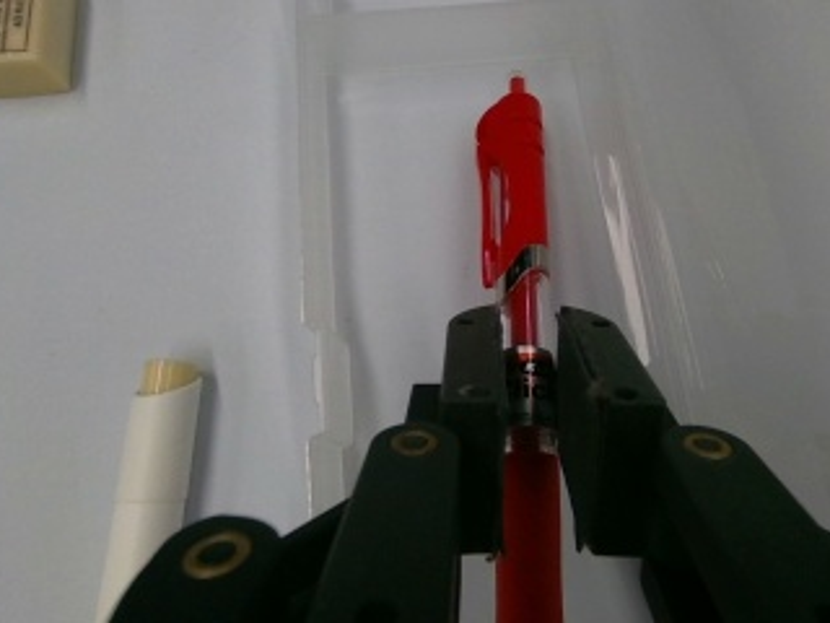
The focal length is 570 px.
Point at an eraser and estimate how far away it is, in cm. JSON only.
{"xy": [9, 45], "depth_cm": 13.5}
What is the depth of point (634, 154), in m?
0.14
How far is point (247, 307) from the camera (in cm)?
13.1
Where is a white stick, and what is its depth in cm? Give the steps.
Location: (154, 478)
Opposite edges: (119, 488), (185, 498)
Apparent size = √((185 - 119)² + (498 - 488)²) = 67 px
Physical size ≈ 1.2 cm
Distance from the camera = focal length × physical size / apparent size = 570 × 1.2 / 67 = 10.2 cm
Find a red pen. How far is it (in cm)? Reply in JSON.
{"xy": [514, 195], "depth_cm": 10.5}
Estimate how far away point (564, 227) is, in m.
0.14
